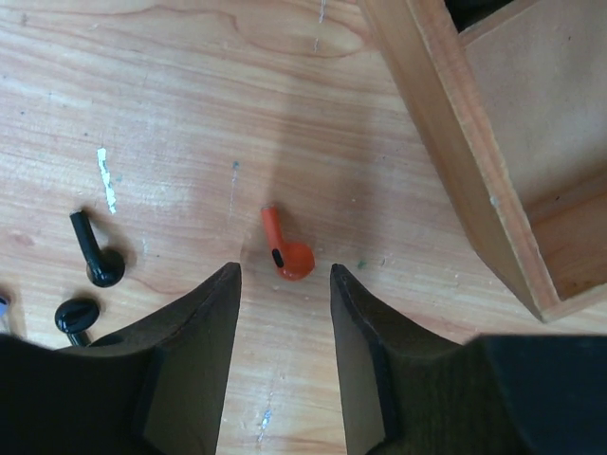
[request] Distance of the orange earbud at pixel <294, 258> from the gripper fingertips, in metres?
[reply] Looks like 0.008 m.
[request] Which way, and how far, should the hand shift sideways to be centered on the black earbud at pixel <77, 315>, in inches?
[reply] About 3.5 in to the left.
